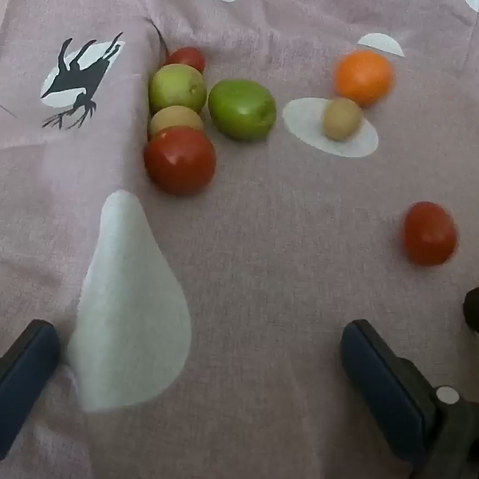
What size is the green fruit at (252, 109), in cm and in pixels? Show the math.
Actual size ≈ 3.9 cm
Edges: (209, 109), (276, 109)
Size in the image = 276 - 209 = 67 px
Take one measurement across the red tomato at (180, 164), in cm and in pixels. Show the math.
Actual size ≈ 3.0 cm
Edges: (180, 126), (180, 195)
Size in the image = 195 - 126 = 69 px
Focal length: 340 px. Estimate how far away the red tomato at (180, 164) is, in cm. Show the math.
Depth = focal length · actual size / size in the image = 340 · 3.0 / 69 = 14.8 cm
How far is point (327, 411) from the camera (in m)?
0.092
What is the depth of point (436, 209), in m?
0.125
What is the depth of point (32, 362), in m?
0.083
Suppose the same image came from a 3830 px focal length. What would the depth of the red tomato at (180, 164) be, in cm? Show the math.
Depth = focal length · actual size / size in the image = 3830 · 3.0 / 69 = 166.5 cm
